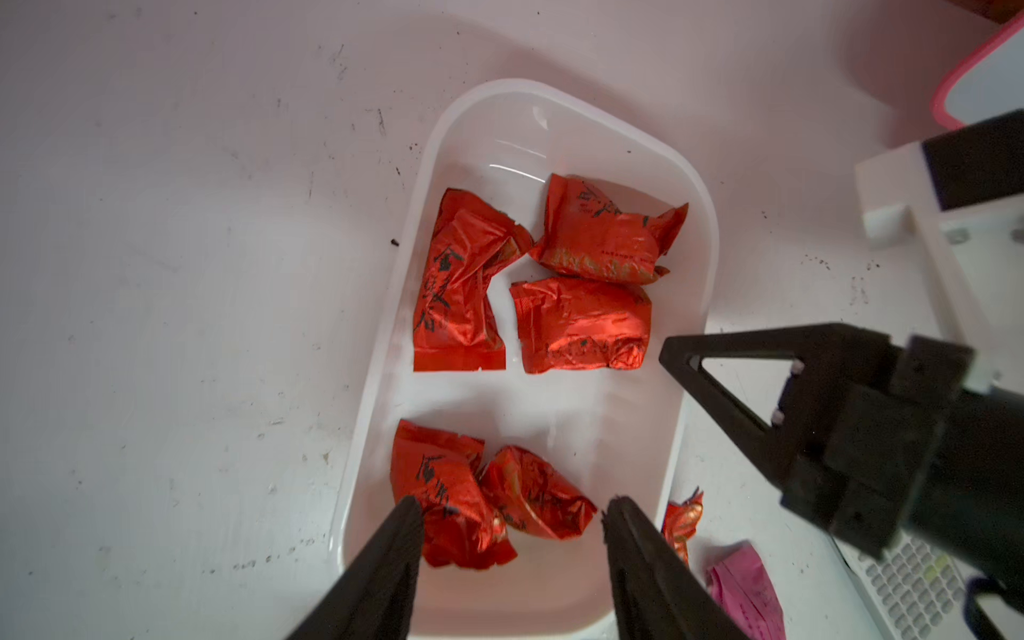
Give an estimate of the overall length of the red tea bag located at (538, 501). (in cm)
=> 6.0 centimetres
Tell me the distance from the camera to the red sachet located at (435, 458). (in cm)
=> 19.8 centimetres
